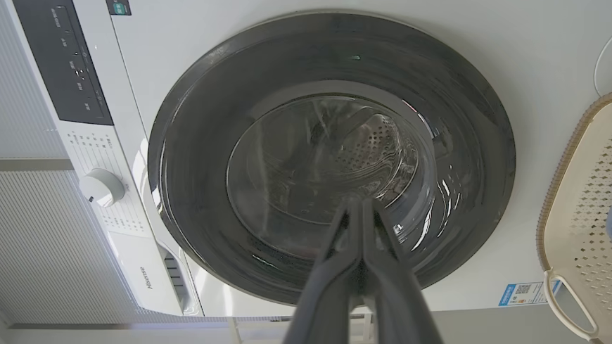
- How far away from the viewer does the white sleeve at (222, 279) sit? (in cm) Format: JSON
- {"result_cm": null}
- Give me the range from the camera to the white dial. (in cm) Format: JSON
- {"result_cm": 48.5}
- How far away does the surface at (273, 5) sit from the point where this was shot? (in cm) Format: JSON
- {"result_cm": 35.1}
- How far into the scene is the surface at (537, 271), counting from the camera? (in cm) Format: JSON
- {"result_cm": 56.7}
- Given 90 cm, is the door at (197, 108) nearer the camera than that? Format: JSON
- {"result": true}
